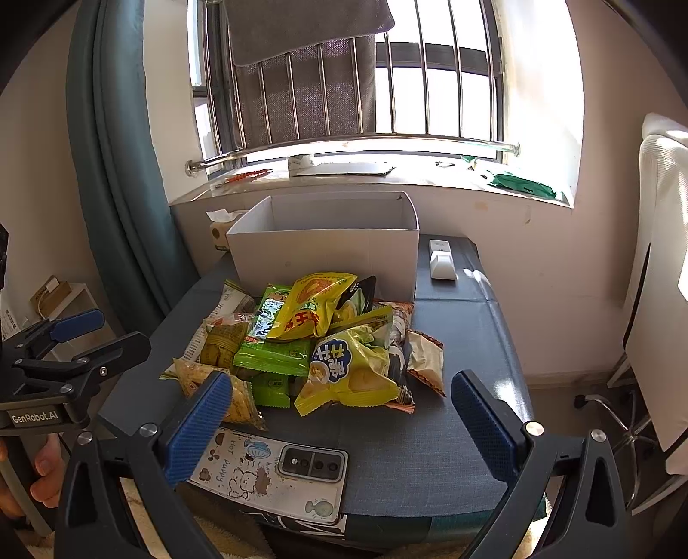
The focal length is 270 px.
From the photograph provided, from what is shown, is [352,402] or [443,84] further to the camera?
[443,84]

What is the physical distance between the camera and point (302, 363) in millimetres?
254

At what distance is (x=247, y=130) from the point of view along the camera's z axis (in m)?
0.920

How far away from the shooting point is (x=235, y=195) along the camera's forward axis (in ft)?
2.081

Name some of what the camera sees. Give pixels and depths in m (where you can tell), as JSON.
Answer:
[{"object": "teal curtain", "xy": [116, 172]}, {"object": "white remote", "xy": [443, 260], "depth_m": 0.435}]

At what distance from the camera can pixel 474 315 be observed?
14.05 inches

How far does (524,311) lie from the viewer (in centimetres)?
65.6

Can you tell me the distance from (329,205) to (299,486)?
0.486 meters

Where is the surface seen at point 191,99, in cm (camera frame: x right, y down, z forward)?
(-57.9, -77.4, 69.6)

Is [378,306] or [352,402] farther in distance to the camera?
[378,306]

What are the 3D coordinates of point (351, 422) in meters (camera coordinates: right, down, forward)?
(0.013, 0.128, 0.251)

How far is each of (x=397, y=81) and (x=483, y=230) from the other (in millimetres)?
648

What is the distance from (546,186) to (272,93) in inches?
40.04

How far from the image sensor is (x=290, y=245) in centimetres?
36.6

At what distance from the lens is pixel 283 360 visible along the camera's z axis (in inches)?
10.00

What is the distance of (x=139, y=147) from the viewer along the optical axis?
483mm

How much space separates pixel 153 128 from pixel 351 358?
0.924m

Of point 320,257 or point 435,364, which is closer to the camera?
point 435,364
